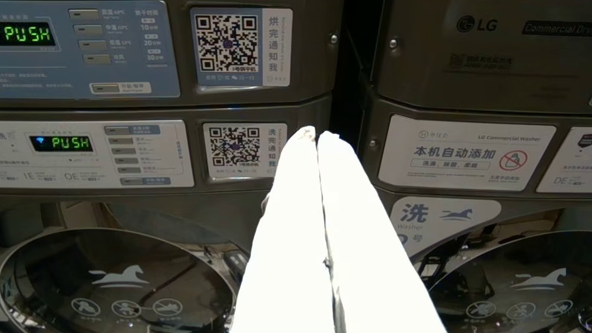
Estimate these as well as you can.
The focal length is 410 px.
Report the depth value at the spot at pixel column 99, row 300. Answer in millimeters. Somewhere near 722 millimeters.
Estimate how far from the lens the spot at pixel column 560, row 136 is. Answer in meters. The camera is 0.500 meters from the spot at pixel column 560, row 136.
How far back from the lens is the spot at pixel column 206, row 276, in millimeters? The depth is 684 millimeters.
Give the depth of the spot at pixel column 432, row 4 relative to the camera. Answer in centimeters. That's 40.2 centimeters.
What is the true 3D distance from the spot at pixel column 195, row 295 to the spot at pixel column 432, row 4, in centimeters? Estimated: 58.5 centimeters.
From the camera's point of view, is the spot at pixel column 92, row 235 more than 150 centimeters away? No
